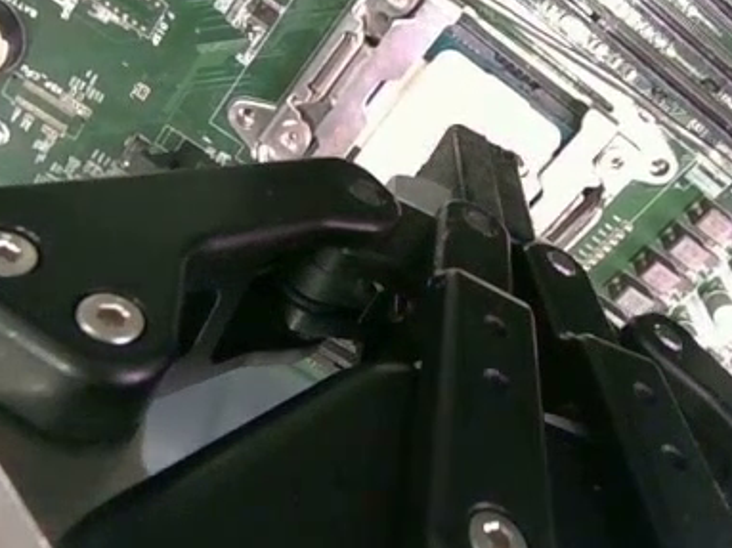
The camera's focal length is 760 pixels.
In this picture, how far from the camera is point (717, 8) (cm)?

17.1cm

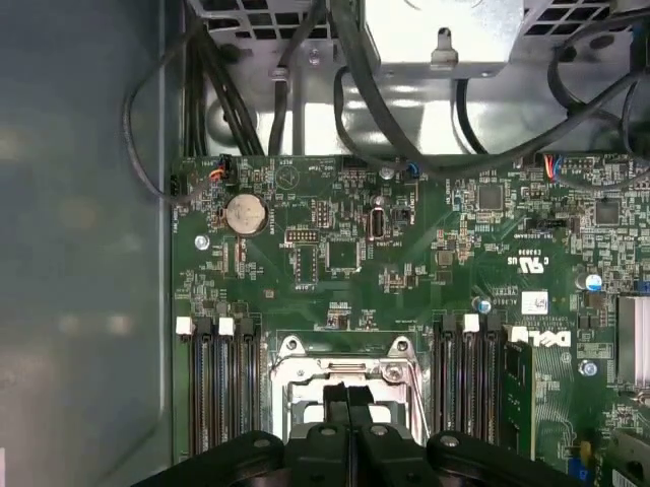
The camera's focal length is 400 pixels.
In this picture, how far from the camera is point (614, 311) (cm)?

20.2cm

